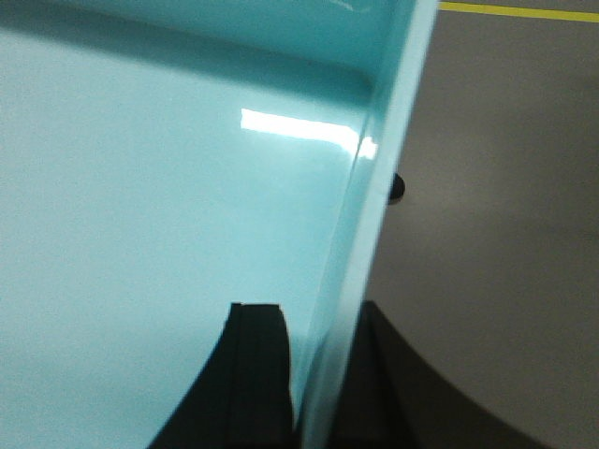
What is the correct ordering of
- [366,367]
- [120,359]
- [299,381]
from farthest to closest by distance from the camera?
1. [120,359]
2. [299,381]
3. [366,367]

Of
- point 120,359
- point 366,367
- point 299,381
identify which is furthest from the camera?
point 120,359

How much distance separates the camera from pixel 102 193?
0.20 meters

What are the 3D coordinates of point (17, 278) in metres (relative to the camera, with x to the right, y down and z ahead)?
(-0.117, 0.029, 0.196)

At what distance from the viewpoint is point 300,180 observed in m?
0.20

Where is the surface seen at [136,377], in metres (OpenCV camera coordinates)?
(-0.065, 0.068, 0.188)

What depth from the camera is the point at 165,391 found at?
0.19 m

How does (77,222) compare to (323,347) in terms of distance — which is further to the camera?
(77,222)

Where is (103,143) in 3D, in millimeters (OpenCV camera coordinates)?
(-83, -28, 198)

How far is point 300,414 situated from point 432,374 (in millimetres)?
27

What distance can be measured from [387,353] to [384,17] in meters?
0.12

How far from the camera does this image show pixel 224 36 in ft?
0.66

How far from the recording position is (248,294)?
0.19 m

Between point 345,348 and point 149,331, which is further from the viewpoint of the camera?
point 149,331

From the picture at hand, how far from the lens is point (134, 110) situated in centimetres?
19.9

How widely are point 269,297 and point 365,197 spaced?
9.3 centimetres

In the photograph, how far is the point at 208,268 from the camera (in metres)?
0.19

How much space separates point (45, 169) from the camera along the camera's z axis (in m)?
0.20

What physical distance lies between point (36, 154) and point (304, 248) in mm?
121

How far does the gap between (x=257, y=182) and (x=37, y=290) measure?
0.333ft

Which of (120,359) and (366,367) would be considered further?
(120,359)

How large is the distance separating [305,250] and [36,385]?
121 millimetres

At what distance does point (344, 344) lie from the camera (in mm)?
93
